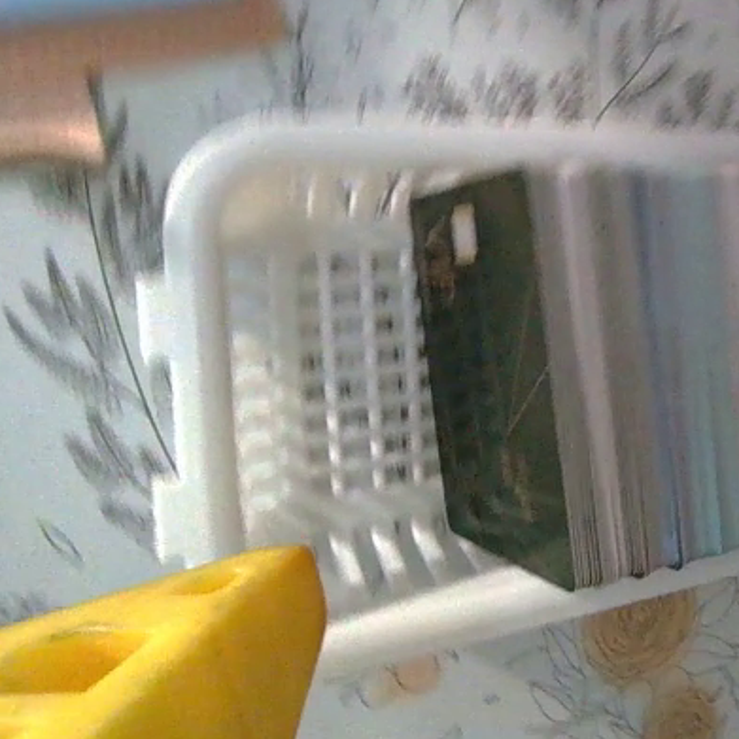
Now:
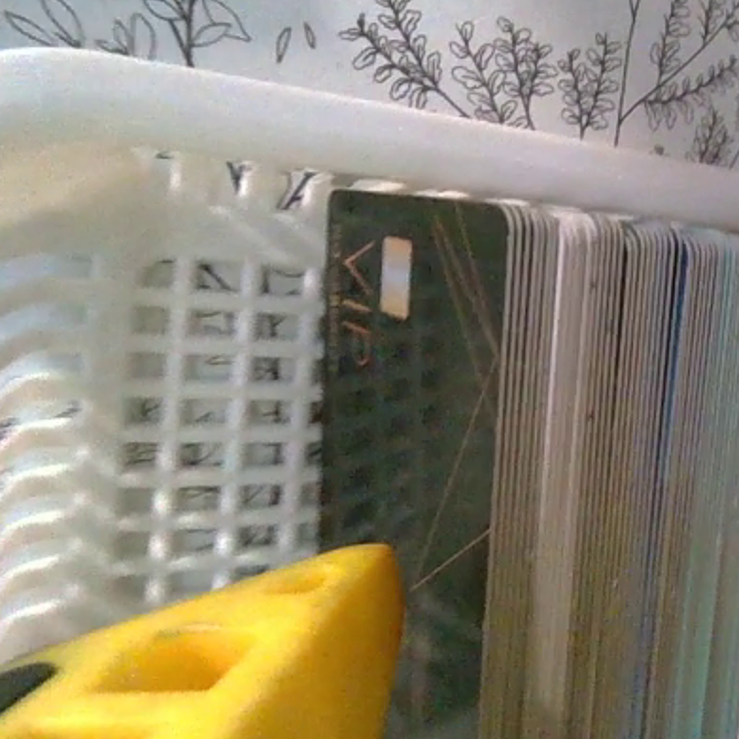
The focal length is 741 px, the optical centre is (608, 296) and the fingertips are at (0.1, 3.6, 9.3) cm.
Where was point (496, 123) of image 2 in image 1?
[510, 133]
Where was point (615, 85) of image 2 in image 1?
[590, 93]
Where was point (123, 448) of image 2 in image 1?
[304, 387]
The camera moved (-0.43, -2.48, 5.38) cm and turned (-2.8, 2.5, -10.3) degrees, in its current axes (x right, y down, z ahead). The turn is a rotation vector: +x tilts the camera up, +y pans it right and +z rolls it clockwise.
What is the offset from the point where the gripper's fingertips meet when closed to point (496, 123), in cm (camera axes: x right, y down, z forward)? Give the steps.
In image 1: (510, 133)
Lens distortion: small
Corrected for the turn = (510, 133) rotated by (2.8, -2.5, 10.3) degrees = (510, 75)
Parallax in y = 75 - 123 = -48 px
Pixels from centre = 75 - 296 = -221 px
Depth = (focal length · move down - pixels from centre · move ahead) / parallax = (741 · (-2.48) - (-221) · 5.38) / (-48) = (-1837.68 - (-1188.98)) / (-48) = -648.7 / (-48) = 13.5 cm
Right of the camera = (x - centre x) · depth / focal length = (496 - 608) · 13.5 / 741 = -2.0 cm
Down from the camera = (y - centre y) · depth / focal length = (123 - 296) · 13.5 / 741 = -3.2 cm
Offset = (right, down, depth) - fingertips = (-2.0, -3.2, 13.5) - (0.1, 3.6, 9.3) = (-2.1, -6.8, 4.2) cm
Between the fingers? no
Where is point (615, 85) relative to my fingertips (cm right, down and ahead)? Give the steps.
In image 1: (590, 93)
Lens distortion: small, but there's too little parallax to triangulate reliably
Estimated depth ≈ 14.9 cm
Right of the camera = (x - centre x) · depth / focal length = (615 - 608) · 14.9 / 741 = 0.1 cm
Down from the camera = (y - centre y) · depth / focal length = (85 - 296) · 14.9 / 741 = -4.2 cm
Offset = (right, down, depth) - fingertips = (0.1, -4.2, 14.9) - (0.1, 3.6, 9.3) = (0.0, -7.8, 5.6) cm
Between the fingers? no
